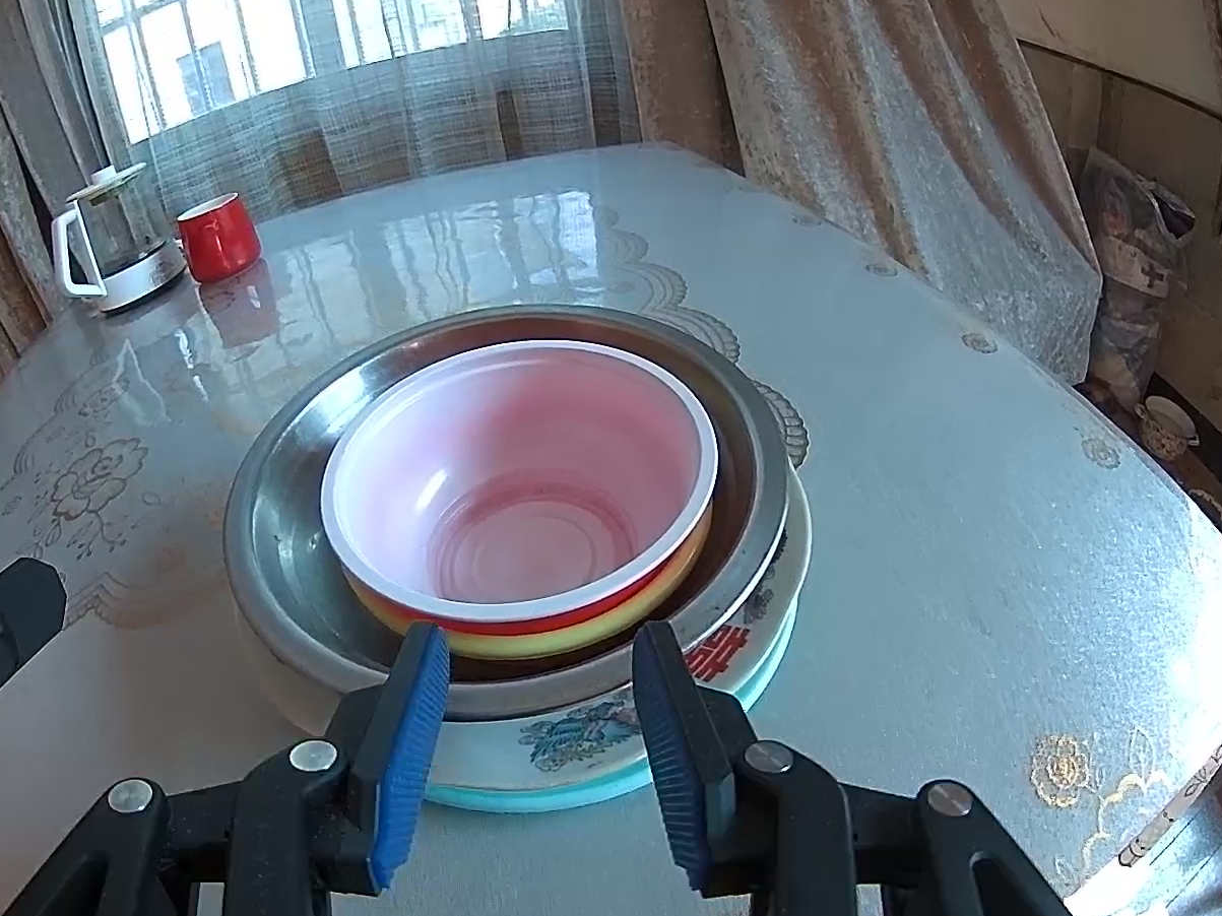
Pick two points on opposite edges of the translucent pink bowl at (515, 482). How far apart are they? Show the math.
Physical size ≈ 11.3 cm
Edge pixels: (322, 497), (717, 466)
Size in pixels = sqrt((717 - 322)^2 + (497 - 466)^2) = 396 px
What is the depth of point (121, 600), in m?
0.263
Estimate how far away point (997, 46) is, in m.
0.737
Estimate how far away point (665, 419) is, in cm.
19.5
